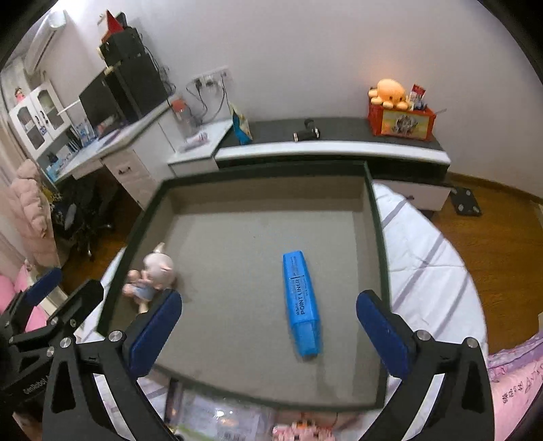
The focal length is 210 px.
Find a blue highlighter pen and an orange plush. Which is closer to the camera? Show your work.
Blue highlighter pen: at (302, 311), depth ≈ 17.0 cm
Orange plush: at (389, 94), depth ≈ 65.1 cm
Comparison: 17.0 < 65.1
Closer to the camera: blue highlighter pen
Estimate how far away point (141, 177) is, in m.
0.94
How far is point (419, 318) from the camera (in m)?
0.15
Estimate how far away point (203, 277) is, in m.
0.23
